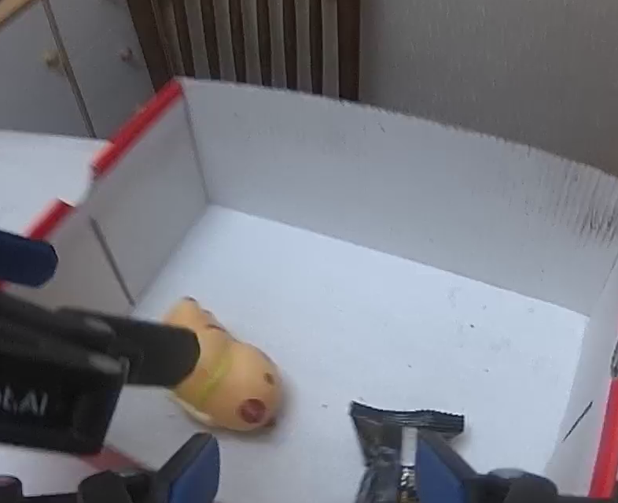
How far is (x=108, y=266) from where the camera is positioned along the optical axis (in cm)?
33.8

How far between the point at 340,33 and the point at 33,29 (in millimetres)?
507

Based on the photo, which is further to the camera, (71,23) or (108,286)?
(71,23)

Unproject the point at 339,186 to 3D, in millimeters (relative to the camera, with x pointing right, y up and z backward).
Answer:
(18, 40, -360)

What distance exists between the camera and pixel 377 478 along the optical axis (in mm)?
250

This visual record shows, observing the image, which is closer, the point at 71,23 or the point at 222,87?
the point at 222,87

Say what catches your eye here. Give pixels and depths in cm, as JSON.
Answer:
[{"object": "black snack packet", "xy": [396, 481], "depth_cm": 24.9}]

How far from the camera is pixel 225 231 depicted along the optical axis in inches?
16.24

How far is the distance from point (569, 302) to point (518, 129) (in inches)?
33.77

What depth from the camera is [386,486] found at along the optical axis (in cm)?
24.7

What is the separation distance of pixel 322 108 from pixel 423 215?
0.287 feet

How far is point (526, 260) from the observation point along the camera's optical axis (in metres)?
0.33

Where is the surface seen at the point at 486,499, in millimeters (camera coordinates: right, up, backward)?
(30, -41, -89)

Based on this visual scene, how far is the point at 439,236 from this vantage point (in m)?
0.35

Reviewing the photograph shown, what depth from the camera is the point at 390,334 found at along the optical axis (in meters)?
0.34

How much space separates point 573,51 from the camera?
0.94 meters

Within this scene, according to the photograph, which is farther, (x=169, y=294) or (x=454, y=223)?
(x=169, y=294)

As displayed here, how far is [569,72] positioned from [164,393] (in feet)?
3.15
